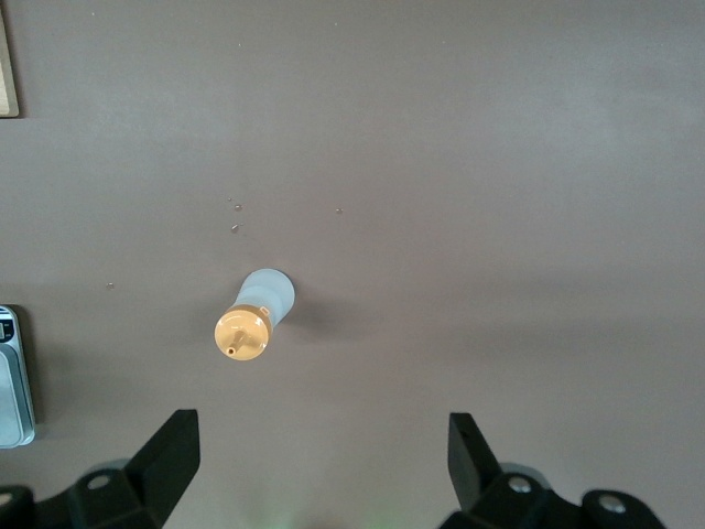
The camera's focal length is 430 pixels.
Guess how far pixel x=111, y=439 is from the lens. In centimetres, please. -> 62.0
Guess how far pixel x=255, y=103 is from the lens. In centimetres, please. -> 52.8
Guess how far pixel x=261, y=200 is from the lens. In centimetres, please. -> 55.2
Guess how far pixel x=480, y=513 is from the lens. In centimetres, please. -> 9.2
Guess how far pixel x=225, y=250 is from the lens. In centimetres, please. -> 56.5
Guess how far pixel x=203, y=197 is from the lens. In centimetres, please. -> 55.1
